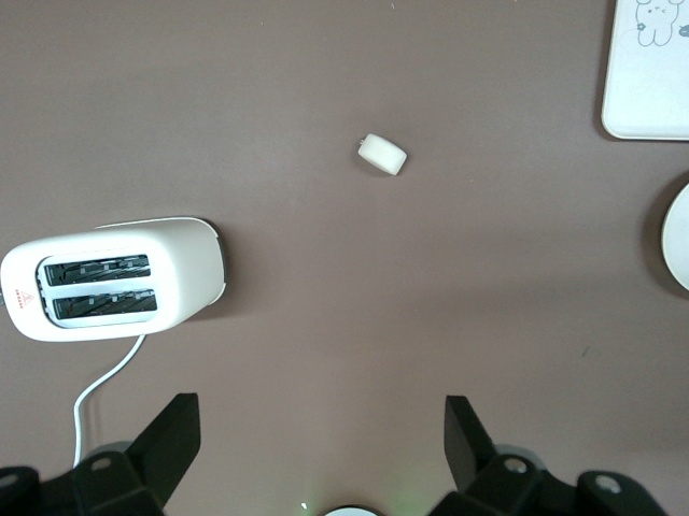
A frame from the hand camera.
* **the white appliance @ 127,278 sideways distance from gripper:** Left 25.2 cm
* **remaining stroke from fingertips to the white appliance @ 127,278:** 33.0 cm
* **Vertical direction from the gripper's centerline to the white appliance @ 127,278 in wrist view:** Up
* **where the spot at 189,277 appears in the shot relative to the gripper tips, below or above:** Above
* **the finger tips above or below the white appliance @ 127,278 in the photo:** Below
